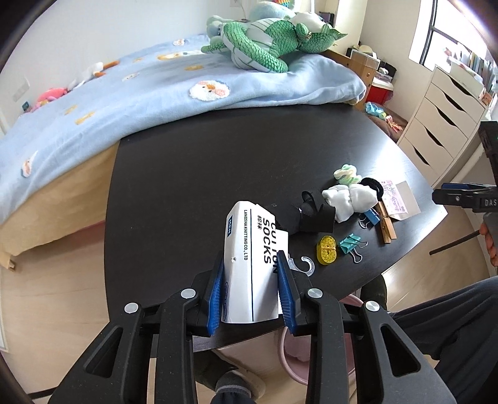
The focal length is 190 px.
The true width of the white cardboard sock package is 0.030 meters.
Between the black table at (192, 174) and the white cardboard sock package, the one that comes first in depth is the white cardboard sock package.
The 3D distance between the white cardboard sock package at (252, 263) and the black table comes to 0.196 meters.
